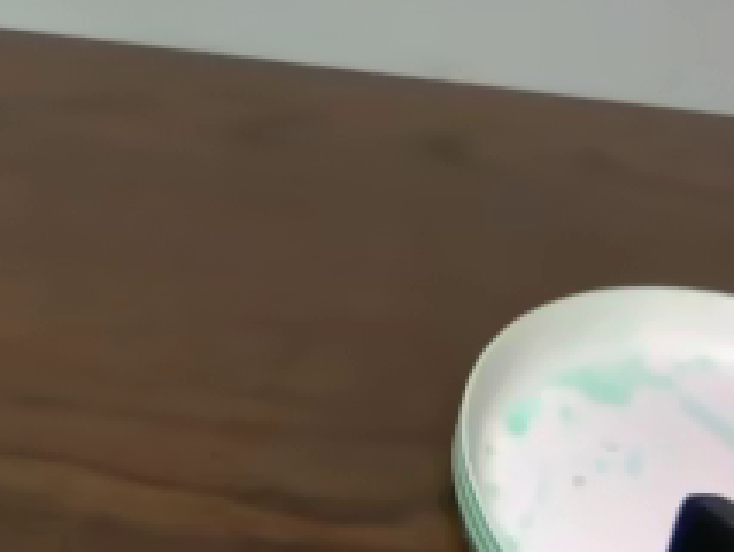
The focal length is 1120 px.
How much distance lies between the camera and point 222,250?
448mm

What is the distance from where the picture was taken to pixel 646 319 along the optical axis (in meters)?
0.405

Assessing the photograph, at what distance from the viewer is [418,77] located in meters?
0.622

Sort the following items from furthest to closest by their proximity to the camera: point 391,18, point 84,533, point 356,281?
point 391,18
point 356,281
point 84,533

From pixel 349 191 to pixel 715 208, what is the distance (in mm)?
169

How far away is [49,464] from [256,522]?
0.064 metres

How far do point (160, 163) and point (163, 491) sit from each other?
0.655ft

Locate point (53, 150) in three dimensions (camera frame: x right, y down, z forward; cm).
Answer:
(-14.0, -5.6, 48.7)

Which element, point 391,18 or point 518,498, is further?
point 391,18

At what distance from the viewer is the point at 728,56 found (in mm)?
630

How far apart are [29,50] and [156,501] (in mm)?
324

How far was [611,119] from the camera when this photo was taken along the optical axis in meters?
0.621

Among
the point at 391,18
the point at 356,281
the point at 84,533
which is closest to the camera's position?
the point at 84,533

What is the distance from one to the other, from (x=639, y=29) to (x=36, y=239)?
0.345 meters

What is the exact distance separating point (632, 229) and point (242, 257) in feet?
0.583

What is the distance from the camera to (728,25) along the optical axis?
24.41 inches

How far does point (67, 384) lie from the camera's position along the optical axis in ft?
1.195

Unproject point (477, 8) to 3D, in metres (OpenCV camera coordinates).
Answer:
(0.055, -0.139, 0.603)

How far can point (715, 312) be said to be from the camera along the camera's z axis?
41.2 centimetres

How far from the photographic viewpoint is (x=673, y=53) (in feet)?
2.054

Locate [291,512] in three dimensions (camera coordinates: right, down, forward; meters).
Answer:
(-0.024, 0.070, 0.342)

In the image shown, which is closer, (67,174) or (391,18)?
(67,174)

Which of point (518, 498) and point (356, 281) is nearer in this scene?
point (518, 498)
